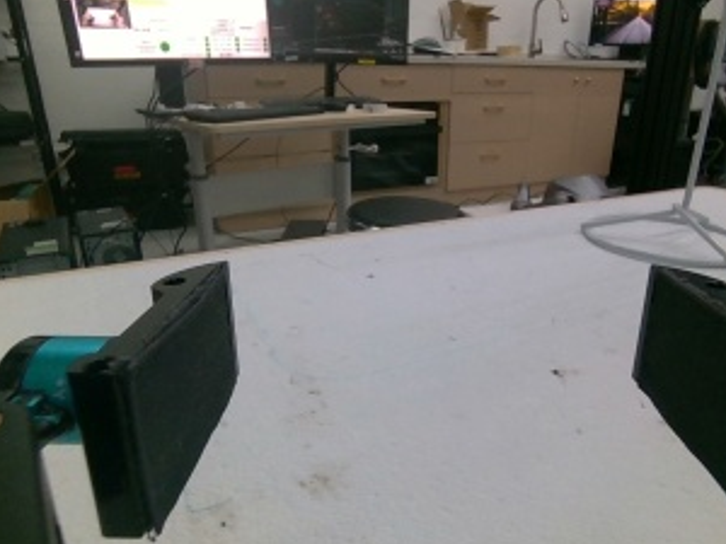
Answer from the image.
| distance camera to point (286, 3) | 5.8 ft |
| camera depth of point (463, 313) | 1.1 ft |
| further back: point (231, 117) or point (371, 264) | Point (231, 117) |
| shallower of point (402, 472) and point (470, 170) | Point (402, 472) |
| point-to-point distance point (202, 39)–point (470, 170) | 4.7 ft |
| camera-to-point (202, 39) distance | 5.4 ft |
